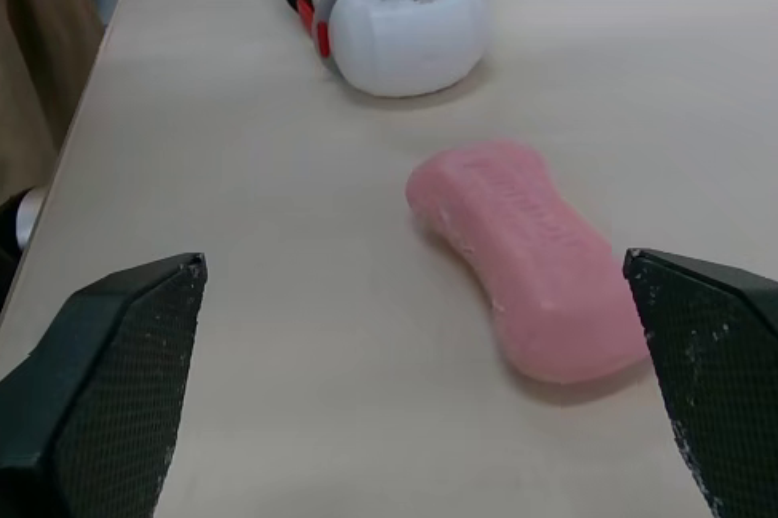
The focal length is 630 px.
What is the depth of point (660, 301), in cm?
9.2
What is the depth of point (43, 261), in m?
0.22
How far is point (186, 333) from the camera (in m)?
0.09
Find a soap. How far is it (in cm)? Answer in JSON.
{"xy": [567, 322], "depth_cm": 15.4}
